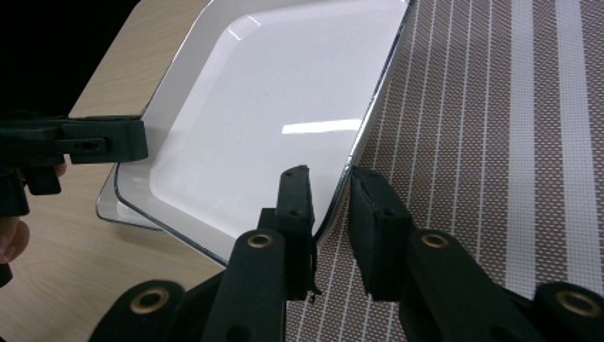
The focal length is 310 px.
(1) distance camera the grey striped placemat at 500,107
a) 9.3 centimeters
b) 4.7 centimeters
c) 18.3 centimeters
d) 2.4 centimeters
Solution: c
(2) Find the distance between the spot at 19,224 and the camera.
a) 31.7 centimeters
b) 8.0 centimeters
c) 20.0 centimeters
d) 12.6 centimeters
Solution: c
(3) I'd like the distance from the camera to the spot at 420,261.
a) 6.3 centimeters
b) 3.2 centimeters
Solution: a
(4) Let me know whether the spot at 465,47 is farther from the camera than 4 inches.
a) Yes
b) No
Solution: a
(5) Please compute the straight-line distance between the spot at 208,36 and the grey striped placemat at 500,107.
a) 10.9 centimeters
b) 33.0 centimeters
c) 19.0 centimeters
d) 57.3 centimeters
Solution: c
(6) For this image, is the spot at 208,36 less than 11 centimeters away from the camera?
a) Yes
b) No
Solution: b
